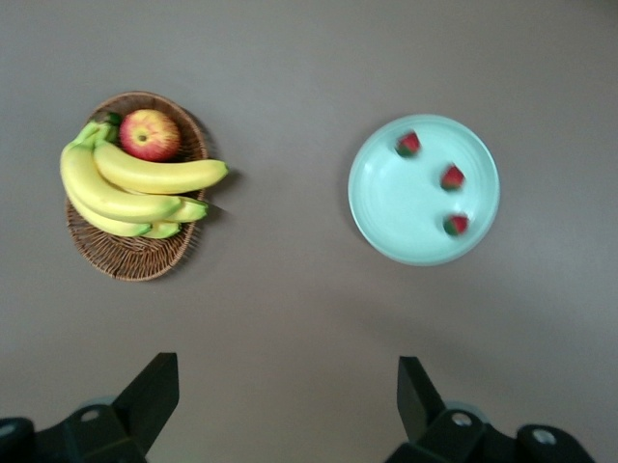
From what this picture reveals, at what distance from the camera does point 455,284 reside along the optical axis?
0.543 meters

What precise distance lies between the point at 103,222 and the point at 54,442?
45.6 cm

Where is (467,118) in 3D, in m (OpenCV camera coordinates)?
(0.214, -0.161, 0.511)

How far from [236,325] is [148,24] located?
1.535 ft

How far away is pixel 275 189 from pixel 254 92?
5.61 inches

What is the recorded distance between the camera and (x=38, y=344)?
638 millimetres

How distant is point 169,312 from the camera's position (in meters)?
0.601

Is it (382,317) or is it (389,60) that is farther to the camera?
(382,317)

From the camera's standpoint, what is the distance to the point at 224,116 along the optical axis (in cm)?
54.6

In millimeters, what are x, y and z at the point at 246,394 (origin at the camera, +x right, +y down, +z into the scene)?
(-106, 257, 604)

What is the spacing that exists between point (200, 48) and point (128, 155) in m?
0.188

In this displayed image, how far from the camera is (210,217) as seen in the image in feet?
1.873

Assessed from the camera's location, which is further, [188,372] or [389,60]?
[188,372]

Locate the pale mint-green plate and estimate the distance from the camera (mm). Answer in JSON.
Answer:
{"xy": [400, 207], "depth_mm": 534}

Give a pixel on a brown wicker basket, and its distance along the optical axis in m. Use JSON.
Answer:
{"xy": [135, 260], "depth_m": 0.580}

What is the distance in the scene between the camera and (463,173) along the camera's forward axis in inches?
20.34

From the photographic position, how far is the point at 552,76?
49.2 centimetres

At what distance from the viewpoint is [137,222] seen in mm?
494

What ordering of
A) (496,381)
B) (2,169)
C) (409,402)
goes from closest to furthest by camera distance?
(409,402) → (496,381) → (2,169)
